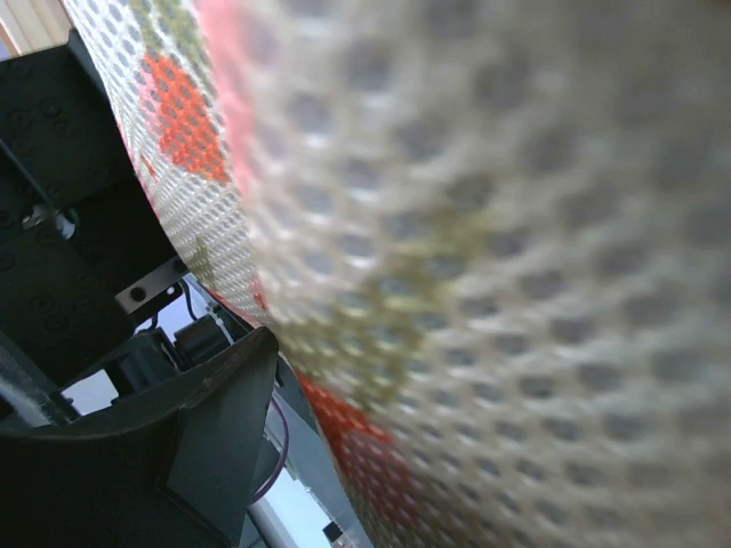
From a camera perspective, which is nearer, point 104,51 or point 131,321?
point 104,51

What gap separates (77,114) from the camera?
160mm

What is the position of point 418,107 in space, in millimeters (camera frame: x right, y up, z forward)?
(6, 18, 48)

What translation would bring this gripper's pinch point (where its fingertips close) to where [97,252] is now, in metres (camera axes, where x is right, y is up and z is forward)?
(-0.103, 0.029, 0.024)

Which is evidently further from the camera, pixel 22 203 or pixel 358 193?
pixel 22 203

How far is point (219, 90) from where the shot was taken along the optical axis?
0.232 ft

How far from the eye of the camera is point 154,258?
186mm

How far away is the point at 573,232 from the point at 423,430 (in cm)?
4.5

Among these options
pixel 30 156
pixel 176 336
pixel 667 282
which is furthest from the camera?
pixel 176 336

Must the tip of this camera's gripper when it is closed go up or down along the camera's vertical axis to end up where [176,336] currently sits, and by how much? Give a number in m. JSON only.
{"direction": "down", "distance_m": 0.043}

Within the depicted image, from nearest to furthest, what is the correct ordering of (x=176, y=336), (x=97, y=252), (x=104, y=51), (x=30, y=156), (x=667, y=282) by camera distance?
1. (x=667, y=282)
2. (x=104, y=51)
3. (x=30, y=156)
4. (x=97, y=252)
5. (x=176, y=336)

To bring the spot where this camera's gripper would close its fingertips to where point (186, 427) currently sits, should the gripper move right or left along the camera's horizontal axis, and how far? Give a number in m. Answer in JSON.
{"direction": "left", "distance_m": 0.029}

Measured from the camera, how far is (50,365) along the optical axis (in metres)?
0.15

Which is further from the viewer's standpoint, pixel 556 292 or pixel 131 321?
pixel 131 321

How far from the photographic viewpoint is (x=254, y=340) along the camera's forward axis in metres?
0.13

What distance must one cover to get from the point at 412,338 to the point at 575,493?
0.03 m

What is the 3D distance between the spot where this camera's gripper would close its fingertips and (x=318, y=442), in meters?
0.37

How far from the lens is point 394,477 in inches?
3.67

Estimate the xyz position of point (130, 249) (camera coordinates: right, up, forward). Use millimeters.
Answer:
(-95, 12, 180)

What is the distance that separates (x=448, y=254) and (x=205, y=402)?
57mm

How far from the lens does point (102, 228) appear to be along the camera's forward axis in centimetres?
17.4

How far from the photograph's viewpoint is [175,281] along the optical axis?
184 mm

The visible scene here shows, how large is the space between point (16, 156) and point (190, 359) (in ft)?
1.20

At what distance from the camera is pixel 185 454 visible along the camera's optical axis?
7.6 cm

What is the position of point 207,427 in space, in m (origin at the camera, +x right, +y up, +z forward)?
(-0.031, -0.029, 0.087)

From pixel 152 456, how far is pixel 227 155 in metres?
0.05

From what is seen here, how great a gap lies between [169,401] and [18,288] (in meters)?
0.10
